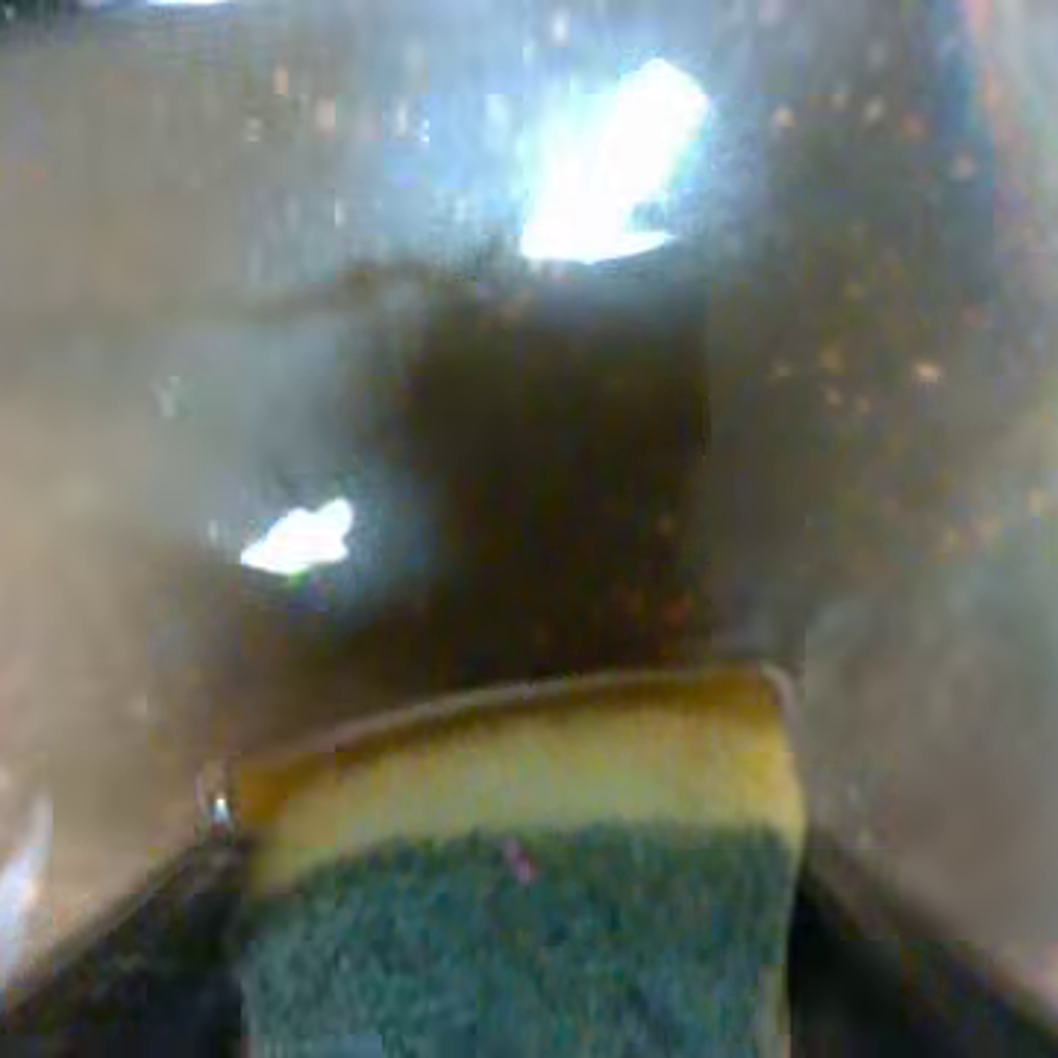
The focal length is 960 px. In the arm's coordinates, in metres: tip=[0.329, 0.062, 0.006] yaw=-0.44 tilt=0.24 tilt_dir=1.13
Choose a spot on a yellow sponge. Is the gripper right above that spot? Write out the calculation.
Yellow sponge: pixel (524, 792)
Spot straight below the gripper: (512, 875)
Error right in the image ≈ 0.001 m
Error up in the image ≈ 0.015 m
Image right, in the arm's axes = (cos(yaw), sin(yaw)) = (cos(-0.44), sin(-0.44)) = (0.905, -0.426)
Image up, in the arm's axes = (-sin(yaw), cos(yaw)) = (0.426, 0.905)
Move = error right * image right + error up * image up = 0.001 * (0.905, -0.426) + 0.015 * (0.426, 0.905) = (0.007, 0.013) m
Target = tip + move = (0.329, 0.062) + (0.007, 0.013) = (0.336, 0.075) m
Length of the move = sqrt(0.007^2 + 0.013^2) = 0.015 m
Lined up (within 0.02 m)? 0.015 < 0.02, so yes
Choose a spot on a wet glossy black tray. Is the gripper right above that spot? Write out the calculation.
Wet glossy black tray: pixel (24, 442)
Spot straight below the gripper: (512, 875)
Error right in the image ≈ -0.052 m
Error up in the image ≈ 0.042 m
Image right, in the arm's axes = (cos(yaw), sin(yaw)) = (cos(-0.44), sin(-0.44)) = (0.905, -0.426)
Image up, in the arm's axes = (-sin(yaw), cos(yaw)) = (0.426, 0.905)
Move = error right * image right + error up * image up = -0.052 * (0.905, -0.426) + 0.042 * (0.426, 0.905) = (-0.029, 0.060) m
Target = tip + move = (0.329, 0.062) + (-0.029, 0.060) = (0.300, 0.122) m
Length of the move = sqrt((-0.029)^2 + 0.060^2) = 0.067 m
Lined up (within 0.02 m)? 0.067 >= 0.02, so no
